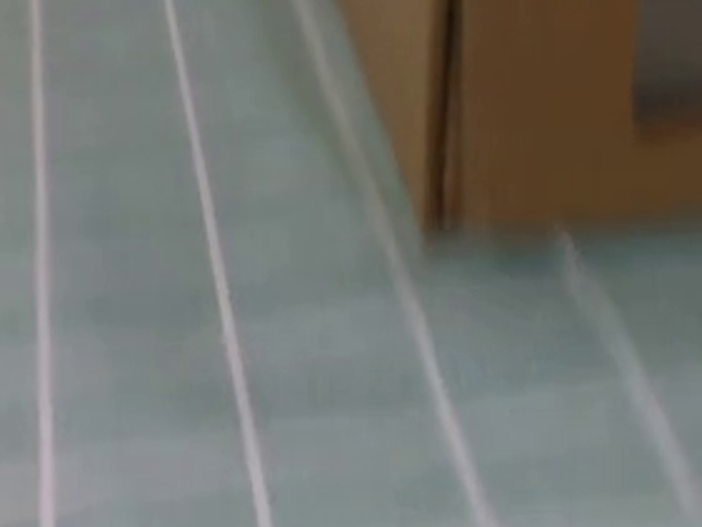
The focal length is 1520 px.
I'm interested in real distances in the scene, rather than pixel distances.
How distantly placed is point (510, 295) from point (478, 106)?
0.050m

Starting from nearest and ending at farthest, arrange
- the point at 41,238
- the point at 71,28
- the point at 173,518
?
the point at 173,518
the point at 41,238
the point at 71,28

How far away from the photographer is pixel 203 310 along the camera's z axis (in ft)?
1.296

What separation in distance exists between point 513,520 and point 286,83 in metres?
0.198

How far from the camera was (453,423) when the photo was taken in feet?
1.186

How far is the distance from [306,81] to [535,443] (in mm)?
177

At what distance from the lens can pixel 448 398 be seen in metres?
0.369

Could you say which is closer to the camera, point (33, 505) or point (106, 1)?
point (33, 505)

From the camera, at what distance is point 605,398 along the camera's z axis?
0.369 metres

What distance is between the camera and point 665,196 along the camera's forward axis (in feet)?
1.376

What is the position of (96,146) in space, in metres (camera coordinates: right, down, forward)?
(-0.078, -0.036, 0.459)

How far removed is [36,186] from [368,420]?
5.46 inches

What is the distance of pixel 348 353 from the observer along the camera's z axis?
381mm

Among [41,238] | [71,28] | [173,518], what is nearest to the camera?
[173,518]

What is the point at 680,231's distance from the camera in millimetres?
423

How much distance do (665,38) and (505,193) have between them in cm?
5.8

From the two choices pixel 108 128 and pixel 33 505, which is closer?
pixel 33 505

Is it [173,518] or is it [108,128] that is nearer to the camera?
[173,518]

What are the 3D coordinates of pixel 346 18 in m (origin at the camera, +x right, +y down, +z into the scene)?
(-0.002, -0.084, 0.518)

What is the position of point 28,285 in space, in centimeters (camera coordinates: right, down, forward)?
(-8.6, 0.6, 40.4)

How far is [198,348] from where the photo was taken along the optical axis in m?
0.383

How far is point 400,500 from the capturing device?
1.121ft

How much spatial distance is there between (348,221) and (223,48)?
109 mm
